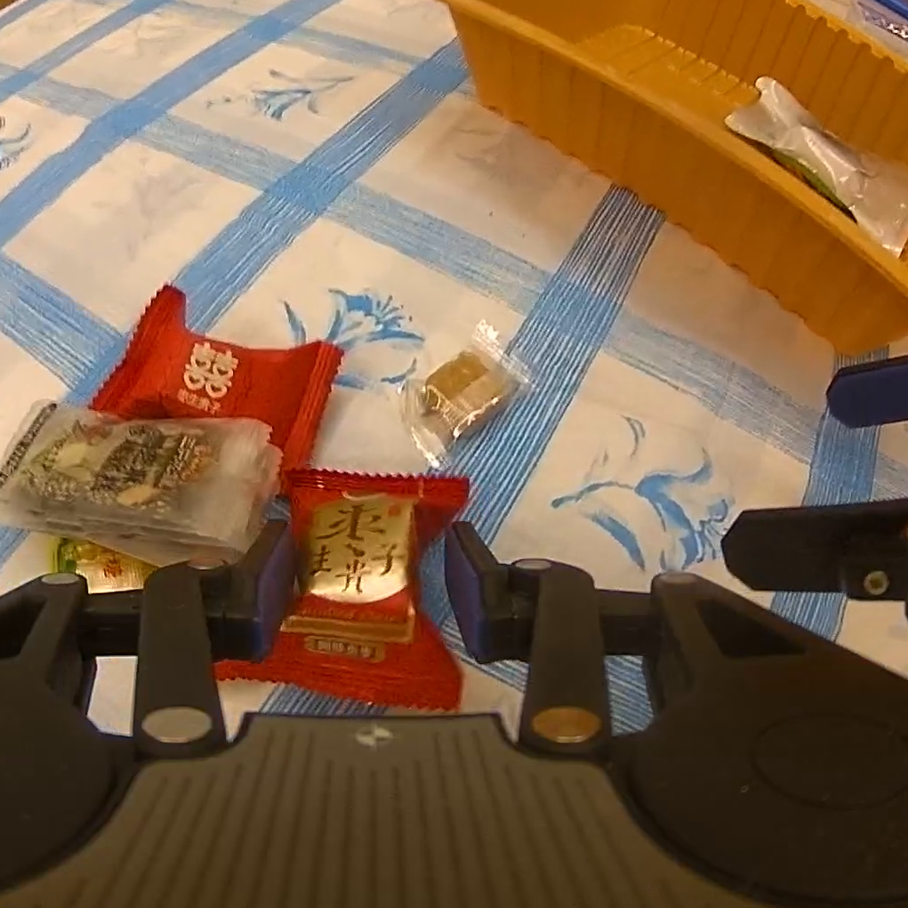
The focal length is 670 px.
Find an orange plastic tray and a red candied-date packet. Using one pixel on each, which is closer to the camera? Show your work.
Orange plastic tray: at (619, 41), depth: about 34.5 cm
Red candied-date packet: at (174, 370), depth: about 18.8 cm
Depths: 18.8 < 34.5
Closer: red candied-date packet
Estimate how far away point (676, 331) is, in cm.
22.7
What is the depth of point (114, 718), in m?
0.157
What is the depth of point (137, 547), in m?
0.158
